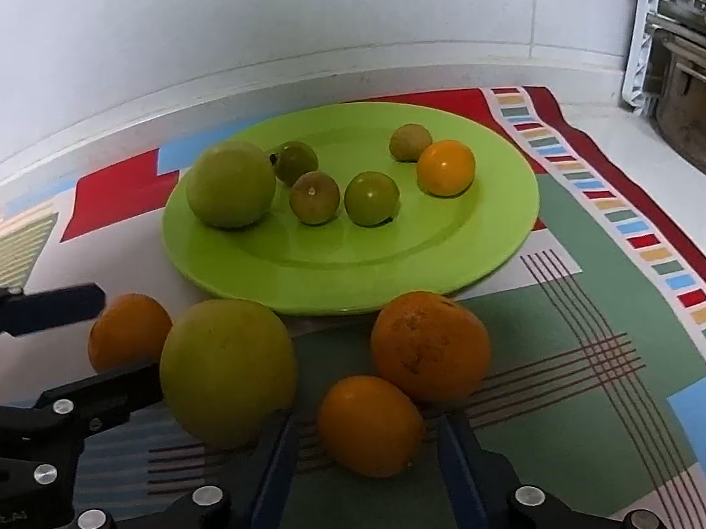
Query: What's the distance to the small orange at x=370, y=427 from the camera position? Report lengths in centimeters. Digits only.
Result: 11.7
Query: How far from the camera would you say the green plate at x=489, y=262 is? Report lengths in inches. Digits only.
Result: 6.7
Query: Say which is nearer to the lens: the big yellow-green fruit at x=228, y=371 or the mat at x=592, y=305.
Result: big yellow-green fruit
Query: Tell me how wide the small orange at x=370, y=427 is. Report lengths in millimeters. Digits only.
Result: 34
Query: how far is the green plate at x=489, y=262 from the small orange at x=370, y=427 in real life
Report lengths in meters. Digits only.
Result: 0.092
